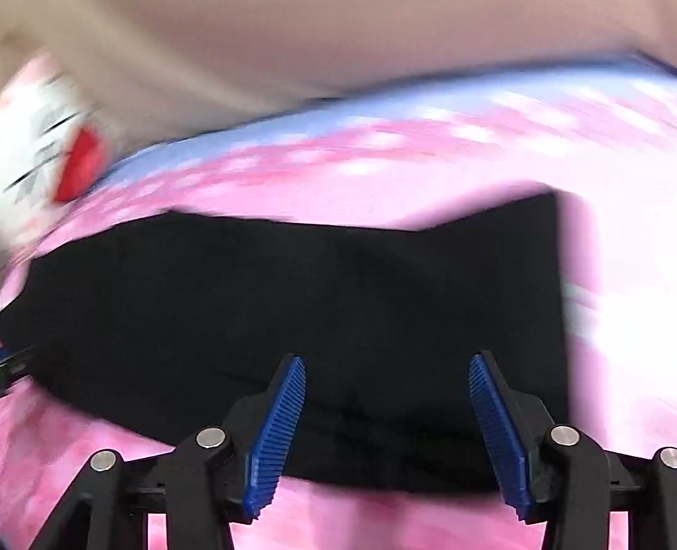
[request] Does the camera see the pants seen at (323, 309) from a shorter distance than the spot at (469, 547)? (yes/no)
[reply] No.
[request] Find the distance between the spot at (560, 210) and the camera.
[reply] 25.3cm.
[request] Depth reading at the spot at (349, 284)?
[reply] 24.4cm.
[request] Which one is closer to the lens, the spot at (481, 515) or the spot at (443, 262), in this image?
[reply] The spot at (481, 515).
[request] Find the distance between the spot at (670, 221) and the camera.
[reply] 20.8cm.
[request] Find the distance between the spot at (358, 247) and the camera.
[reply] 26.1cm.
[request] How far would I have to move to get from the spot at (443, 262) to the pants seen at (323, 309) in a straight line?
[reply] 8.0cm.
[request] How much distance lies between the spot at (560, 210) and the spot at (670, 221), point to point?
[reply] 9.3cm.
